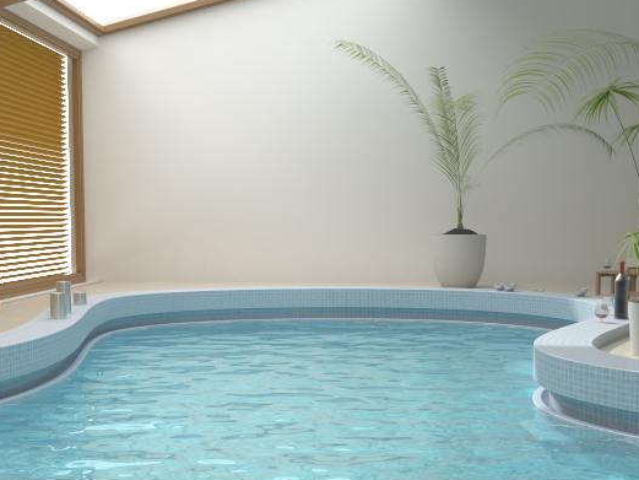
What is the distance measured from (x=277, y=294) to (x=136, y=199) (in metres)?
3.42

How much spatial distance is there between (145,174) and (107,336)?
4.61 meters

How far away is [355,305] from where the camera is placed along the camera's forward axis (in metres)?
11.8

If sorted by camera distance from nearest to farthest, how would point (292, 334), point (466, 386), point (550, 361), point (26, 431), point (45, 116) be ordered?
point (26, 431), point (550, 361), point (466, 386), point (292, 334), point (45, 116)

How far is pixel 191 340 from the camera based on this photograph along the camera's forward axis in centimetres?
976

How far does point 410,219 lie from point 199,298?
12.3 feet

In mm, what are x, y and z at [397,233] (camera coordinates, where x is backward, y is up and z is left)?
(-14151, 75, -1021)

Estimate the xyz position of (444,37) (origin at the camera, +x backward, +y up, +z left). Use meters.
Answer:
(-14.07, 2.57, -1.60)

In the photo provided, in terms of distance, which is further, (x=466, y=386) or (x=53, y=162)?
(x=53, y=162)

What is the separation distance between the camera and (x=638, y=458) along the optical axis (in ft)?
16.1

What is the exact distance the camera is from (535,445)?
5.22 meters

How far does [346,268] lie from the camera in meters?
14.2

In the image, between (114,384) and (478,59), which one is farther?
(478,59)

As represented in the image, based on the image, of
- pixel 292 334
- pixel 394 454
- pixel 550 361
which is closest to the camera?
pixel 394 454

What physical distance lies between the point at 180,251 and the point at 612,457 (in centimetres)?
994

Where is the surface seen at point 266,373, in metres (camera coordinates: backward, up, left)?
(-7.66, -0.95, 0.37)

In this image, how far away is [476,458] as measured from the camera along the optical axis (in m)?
4.92

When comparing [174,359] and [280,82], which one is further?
[280,82]

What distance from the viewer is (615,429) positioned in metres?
5.61

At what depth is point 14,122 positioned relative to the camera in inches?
493

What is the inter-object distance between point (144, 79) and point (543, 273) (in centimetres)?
576

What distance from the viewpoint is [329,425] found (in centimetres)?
573

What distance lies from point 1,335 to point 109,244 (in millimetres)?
7381
